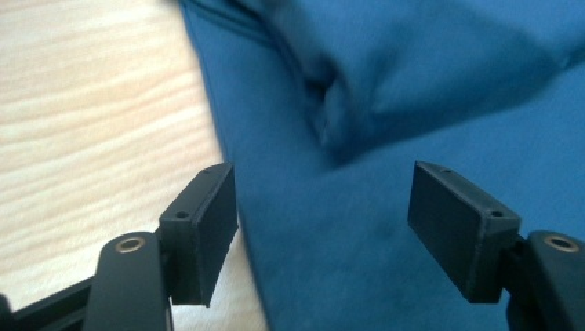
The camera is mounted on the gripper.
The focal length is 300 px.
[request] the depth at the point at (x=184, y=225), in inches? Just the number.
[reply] 2.5
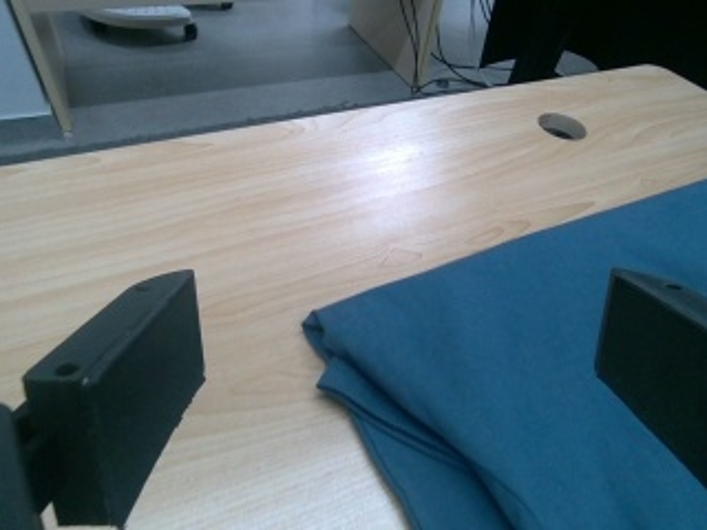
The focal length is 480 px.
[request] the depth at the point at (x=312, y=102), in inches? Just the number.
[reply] 62.1
